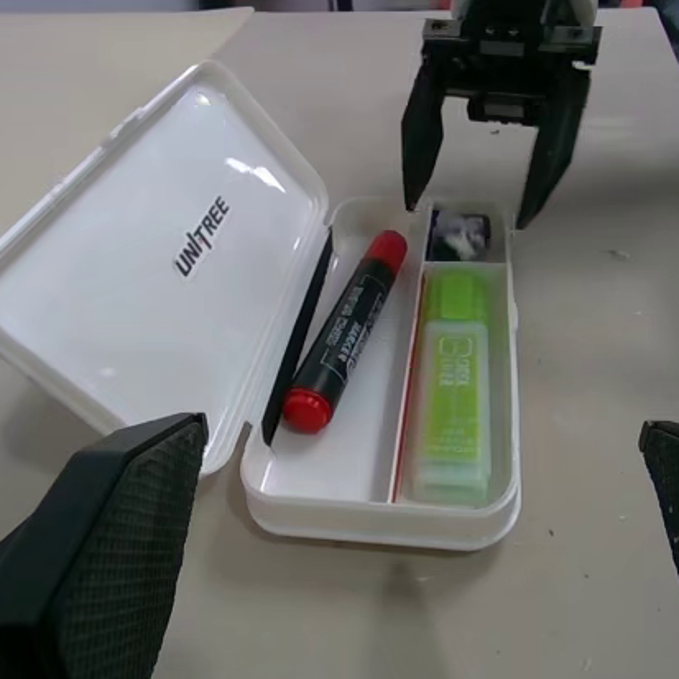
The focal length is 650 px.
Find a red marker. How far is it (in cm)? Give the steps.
Pixel: (318, 387)
Opposite edges: (327, 322), (366, 340)
Apparent size = √((366 − 327)² + (340 − 322)²) = 43 px
True size ≈ 1.6 cm
Depth = focal length × true size ÷ apparent size = 650 × 1.6 ÷ 43 = 24.2 cm
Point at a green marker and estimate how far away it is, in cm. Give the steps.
Pixel: (452, 398)
Opposite edges: (416, 387), (489, 387)
Apparent size = 489 − 416 = 73 px
True size ≈ 2.5 cm
Depth = focal length × true size ÷ apparent size = 650 × 2.5 ÷ 73 = 22.3 cm
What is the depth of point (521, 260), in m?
0.302
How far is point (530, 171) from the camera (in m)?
0.264
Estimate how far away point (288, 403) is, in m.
0.222
